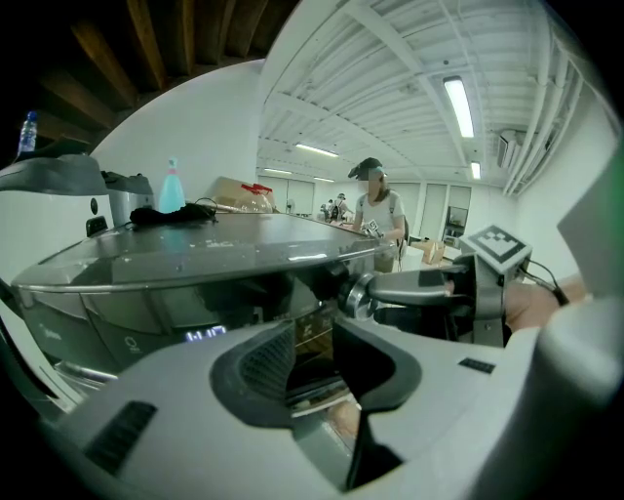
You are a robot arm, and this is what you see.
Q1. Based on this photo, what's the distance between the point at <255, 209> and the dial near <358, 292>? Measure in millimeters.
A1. 830

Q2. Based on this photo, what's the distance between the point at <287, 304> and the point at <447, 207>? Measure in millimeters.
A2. 5833

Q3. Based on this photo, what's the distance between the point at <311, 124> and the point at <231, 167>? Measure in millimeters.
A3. 2266

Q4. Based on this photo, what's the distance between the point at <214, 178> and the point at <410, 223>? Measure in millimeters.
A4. 5774

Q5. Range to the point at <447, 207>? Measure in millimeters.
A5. 3714

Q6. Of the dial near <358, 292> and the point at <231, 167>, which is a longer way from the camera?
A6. point at <231, 167>

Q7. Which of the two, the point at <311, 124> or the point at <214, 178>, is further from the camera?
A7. point at <311, 124>

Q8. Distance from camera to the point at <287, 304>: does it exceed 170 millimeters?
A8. No.

